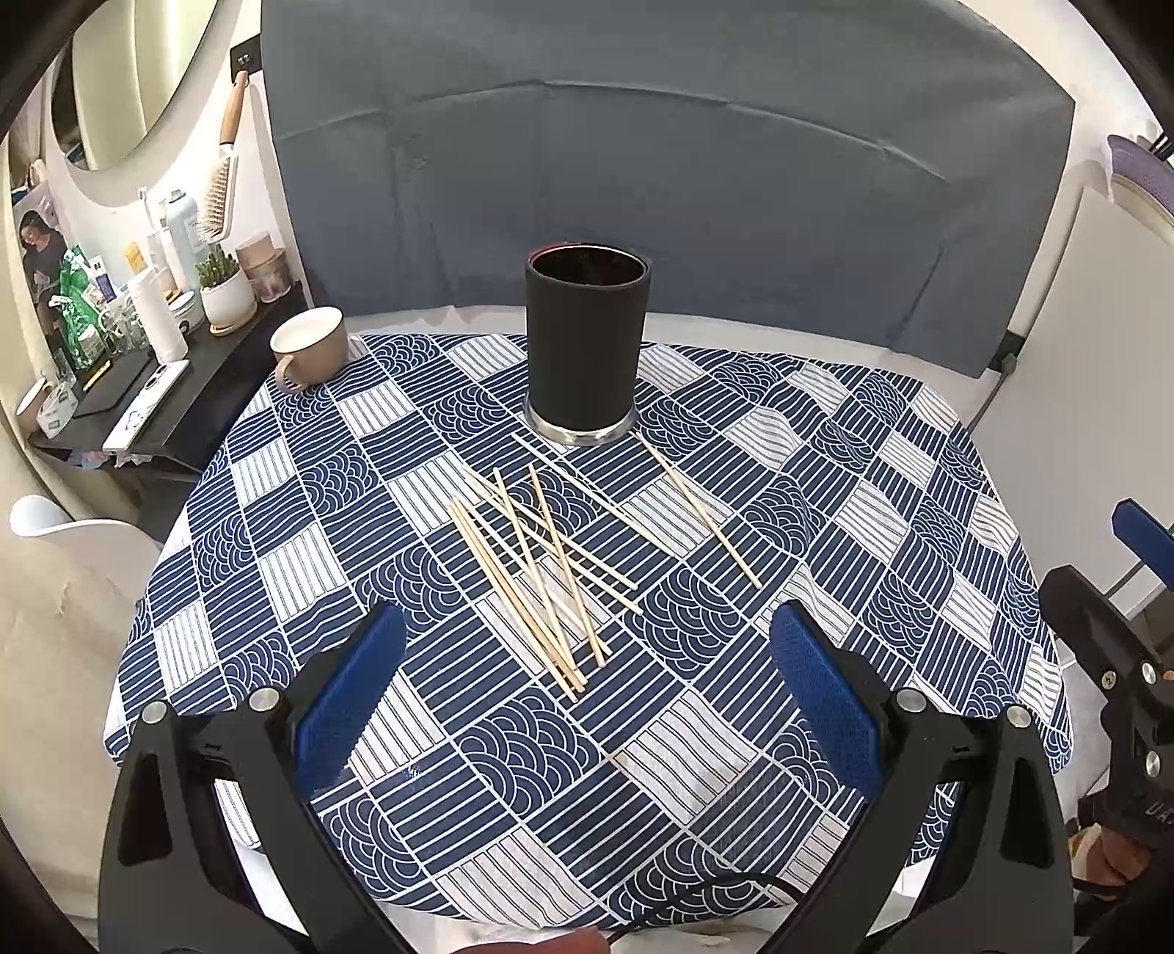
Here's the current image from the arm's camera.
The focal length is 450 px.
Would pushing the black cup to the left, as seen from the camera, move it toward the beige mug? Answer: yes
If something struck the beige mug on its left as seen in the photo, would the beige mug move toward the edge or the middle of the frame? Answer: the middle
